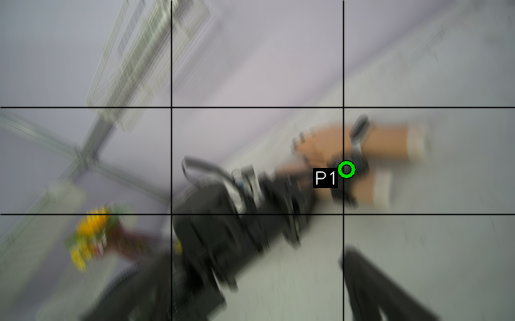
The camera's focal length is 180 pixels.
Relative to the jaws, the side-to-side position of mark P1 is 12.9 centimetres right.
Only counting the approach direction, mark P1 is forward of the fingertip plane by 15.9 centimetres.
